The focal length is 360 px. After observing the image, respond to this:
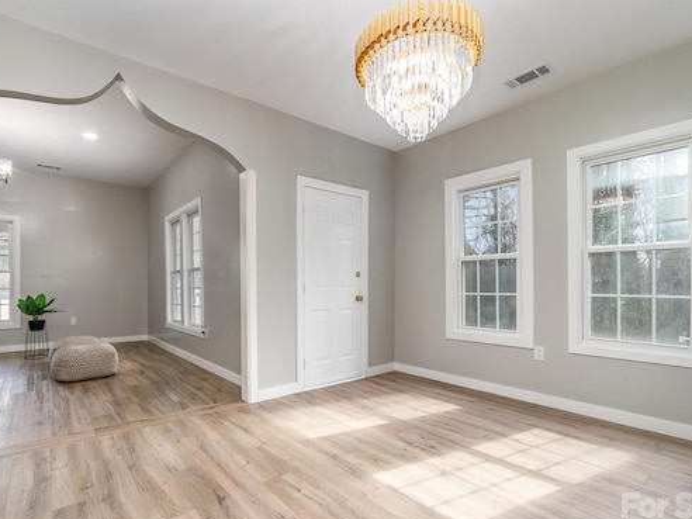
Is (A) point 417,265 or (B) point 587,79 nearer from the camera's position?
(B) point 587,79

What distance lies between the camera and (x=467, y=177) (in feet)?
12.8

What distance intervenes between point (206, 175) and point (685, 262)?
4.77 m

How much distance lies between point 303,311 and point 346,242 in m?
0.98

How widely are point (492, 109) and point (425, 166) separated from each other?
3.09ft

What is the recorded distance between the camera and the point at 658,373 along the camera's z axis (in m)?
2.76

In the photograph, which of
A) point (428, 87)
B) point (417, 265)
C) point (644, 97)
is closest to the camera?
point (428, 87)

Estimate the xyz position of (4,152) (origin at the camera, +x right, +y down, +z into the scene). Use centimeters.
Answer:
(-484, -151, 469)

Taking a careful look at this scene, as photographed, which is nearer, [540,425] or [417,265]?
[540,425]

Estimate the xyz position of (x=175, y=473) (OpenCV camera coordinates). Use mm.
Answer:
(-996, 1240, 1922)

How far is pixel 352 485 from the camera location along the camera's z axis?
1886 mm

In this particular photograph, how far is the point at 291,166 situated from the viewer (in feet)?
11.9

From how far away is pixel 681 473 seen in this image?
2.15m

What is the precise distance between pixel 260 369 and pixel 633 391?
3.00 m

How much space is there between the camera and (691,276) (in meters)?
2.71

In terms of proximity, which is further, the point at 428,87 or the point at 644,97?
the point at 644,97

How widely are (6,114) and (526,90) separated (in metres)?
5.26

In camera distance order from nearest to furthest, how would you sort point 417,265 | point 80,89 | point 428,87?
point 428,87
point 80,89
point 417,265

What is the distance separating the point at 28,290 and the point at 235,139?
5111 mm

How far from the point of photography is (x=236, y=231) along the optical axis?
3.94m

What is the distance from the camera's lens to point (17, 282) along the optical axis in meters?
5.36

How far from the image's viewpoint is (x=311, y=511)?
1648 mm

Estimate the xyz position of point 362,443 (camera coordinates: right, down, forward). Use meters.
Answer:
(0.10, 1.28, 2.42)
